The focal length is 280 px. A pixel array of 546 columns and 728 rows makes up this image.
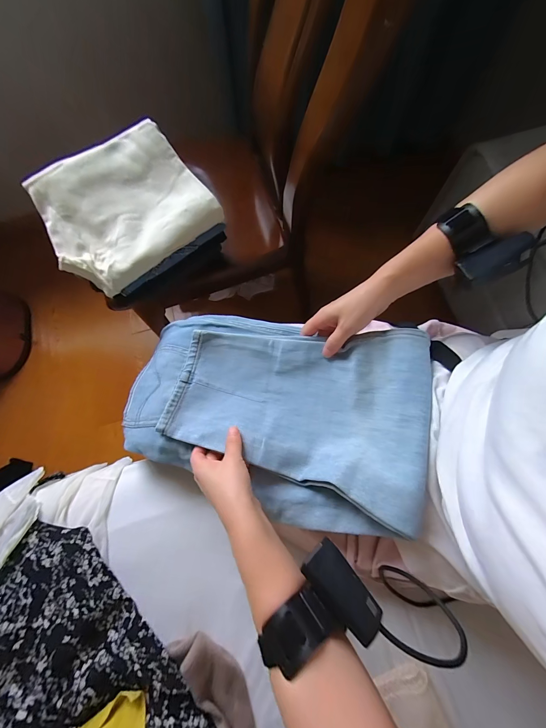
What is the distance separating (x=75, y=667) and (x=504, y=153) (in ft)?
3.925

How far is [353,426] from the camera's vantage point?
36.1 centimetres

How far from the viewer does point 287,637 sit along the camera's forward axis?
21.7 centimetres

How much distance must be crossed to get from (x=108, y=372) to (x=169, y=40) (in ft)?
3.488

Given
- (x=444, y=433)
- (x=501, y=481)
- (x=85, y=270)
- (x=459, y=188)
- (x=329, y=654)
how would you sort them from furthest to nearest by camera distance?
(x=459, y=188) > (x=85, y=270) > (x=444, y=433) > (x=329, y=654) > (x=501, y=481)

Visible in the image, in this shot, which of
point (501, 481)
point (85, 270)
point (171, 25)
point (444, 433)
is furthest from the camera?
point (171, 25)

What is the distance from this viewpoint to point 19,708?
0.322 meters

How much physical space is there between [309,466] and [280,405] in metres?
0.090

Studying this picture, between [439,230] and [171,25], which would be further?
[171,25]

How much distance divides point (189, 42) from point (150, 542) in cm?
128.6

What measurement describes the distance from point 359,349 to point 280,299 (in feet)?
2.484

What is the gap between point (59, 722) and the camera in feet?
1.065

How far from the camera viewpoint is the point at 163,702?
13.25 inches

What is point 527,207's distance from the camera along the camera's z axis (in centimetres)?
29.0

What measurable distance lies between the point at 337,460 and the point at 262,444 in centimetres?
9.6

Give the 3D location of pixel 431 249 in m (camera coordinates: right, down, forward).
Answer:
(0.178, -0.128, 0.317)

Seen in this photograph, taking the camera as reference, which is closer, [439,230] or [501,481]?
[501,481]

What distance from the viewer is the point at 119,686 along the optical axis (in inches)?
13.39

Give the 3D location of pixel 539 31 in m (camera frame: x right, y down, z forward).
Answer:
(0.484, -0.605, 0.514)

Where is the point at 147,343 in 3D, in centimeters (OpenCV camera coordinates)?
(-44.0, -7.3, 99.1)

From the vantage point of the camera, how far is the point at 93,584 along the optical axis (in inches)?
14.82

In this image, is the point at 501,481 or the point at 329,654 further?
the point at 329,654

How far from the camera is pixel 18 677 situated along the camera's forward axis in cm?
33.9
